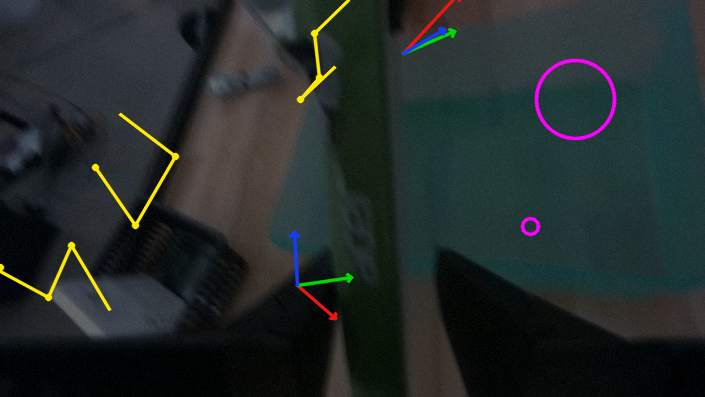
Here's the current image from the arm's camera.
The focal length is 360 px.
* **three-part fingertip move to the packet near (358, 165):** left by 0.4 inches, up by 1.5 inches, back by 1.3 inches
